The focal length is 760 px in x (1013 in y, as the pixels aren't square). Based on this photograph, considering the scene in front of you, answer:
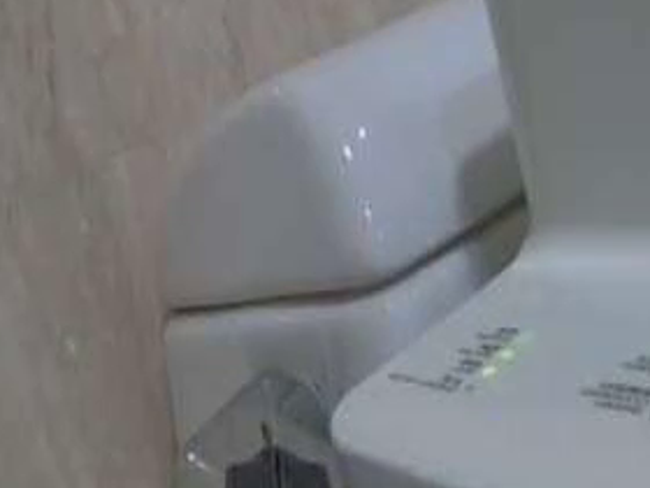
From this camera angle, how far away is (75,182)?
311mm

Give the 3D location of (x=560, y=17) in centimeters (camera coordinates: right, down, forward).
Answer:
(7.1, -5.2, 24.0)

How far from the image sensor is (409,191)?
0.290 metres

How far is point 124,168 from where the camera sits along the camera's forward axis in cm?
32.8

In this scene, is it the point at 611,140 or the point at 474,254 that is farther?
the point at 474,254

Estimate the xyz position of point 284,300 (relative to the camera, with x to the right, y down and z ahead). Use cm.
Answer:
(-1.8, 1.8, 30.9)

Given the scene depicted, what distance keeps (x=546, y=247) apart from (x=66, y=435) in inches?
7.41

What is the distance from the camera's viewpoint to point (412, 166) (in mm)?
293

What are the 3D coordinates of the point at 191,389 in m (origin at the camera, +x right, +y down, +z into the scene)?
(-0.063, 0.050, 0.342)

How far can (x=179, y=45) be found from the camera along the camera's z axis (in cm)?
36.2

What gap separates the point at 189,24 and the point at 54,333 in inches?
5.45

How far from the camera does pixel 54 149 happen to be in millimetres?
308

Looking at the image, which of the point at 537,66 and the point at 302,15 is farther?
the point at 302,15

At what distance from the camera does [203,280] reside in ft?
1.073

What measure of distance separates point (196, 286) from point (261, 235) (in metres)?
0.043

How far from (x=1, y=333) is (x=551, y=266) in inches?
7.90

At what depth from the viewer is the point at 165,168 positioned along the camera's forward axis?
34.2 cm

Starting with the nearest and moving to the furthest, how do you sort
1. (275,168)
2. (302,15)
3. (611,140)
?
(611,140), (275,168), (302,15)

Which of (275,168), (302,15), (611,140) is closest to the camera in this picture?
(611,140)

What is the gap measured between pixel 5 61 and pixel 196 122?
9.2 centimetres

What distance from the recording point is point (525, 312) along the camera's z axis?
23.3 centimetres

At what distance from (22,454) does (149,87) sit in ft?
0.456

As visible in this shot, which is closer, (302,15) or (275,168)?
(275,168)
